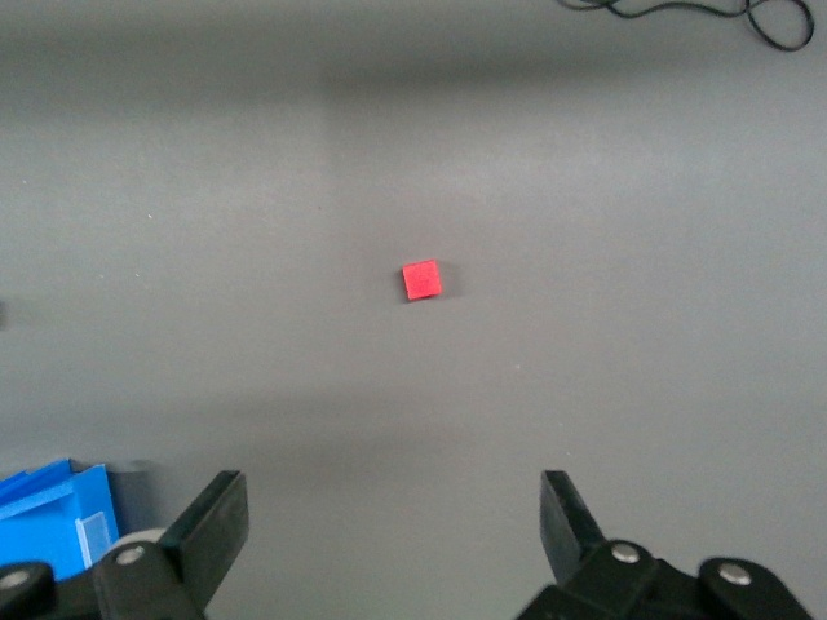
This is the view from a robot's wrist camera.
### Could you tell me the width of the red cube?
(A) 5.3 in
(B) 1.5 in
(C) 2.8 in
B

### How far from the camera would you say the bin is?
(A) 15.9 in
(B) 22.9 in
B

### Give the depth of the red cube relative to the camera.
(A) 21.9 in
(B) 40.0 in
A

